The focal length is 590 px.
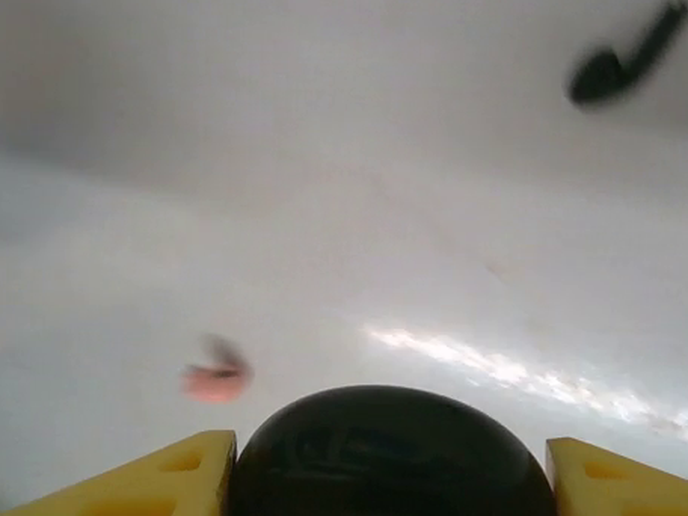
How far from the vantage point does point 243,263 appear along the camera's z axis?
0.752 ft

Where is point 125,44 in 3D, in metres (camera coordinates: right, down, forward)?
(-0.082, -0.081, 0.231)

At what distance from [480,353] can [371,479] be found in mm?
119

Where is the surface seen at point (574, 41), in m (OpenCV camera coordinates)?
(0.059, -0.056, 0.148)

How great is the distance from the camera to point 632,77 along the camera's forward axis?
0.459ft

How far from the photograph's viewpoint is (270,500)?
78mm

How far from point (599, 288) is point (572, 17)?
2.86 inches

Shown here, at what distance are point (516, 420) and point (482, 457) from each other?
0.396 feet

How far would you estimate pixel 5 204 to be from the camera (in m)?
0.303

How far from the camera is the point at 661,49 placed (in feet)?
0.444

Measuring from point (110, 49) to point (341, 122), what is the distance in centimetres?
10.7

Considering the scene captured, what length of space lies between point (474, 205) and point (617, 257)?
0.140 ft

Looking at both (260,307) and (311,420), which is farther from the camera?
(260,307)

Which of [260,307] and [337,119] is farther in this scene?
[260,307]

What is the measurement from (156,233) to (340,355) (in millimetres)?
95

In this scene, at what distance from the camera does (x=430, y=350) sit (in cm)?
19.5

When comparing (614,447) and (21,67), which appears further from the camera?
(21,67)

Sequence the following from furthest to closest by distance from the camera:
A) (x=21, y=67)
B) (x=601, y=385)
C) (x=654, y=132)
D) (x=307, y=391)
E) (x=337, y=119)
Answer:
(x=21, y=67), (x=307, y=391), (x=337, y=119), (x=601, y=385), (x=654, y=132)

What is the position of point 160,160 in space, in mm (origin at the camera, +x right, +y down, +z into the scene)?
(-71, -38, 238)

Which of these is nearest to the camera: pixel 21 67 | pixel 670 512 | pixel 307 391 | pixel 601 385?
pixel 670 512

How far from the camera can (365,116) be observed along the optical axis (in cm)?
18.5

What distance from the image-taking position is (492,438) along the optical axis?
0.251 feet

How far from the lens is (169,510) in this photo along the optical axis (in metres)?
0.070
